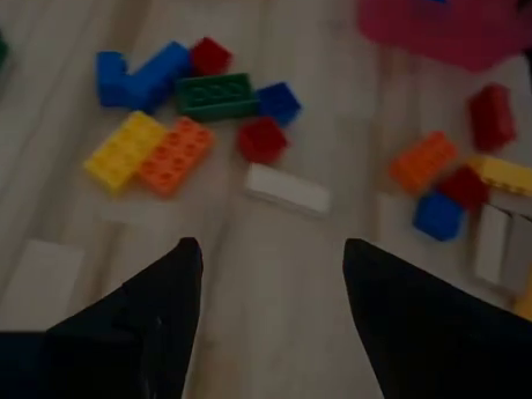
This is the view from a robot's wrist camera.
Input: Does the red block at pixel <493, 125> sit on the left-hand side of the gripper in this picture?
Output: no
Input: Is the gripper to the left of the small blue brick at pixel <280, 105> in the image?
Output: yes
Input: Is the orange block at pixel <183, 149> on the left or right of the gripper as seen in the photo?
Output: Pretty sure it's left.
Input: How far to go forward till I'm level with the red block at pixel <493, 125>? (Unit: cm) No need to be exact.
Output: Roughly 28 centimetres.
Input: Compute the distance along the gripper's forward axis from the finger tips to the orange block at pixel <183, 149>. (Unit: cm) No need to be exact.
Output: Roughly 20 centimetres ahead of the tips.
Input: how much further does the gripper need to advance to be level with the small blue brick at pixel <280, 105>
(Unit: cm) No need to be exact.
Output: About 24 centimetres, forward only.
